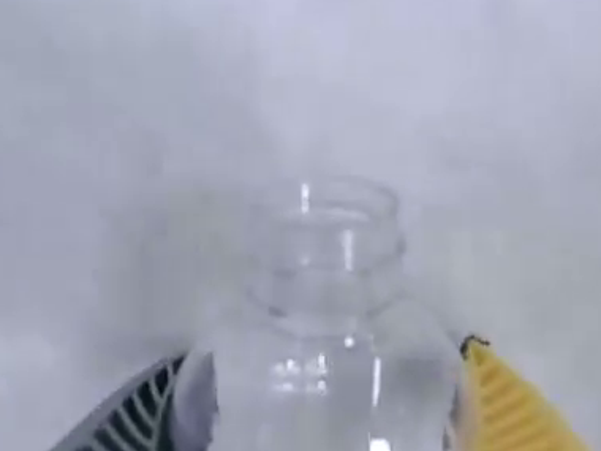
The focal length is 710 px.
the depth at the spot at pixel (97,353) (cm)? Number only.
13.3
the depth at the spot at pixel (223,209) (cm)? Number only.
12.6
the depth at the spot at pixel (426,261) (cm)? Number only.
12.9
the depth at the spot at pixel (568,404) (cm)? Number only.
13.7
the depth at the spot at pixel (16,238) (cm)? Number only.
12.7
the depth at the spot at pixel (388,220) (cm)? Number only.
13.0
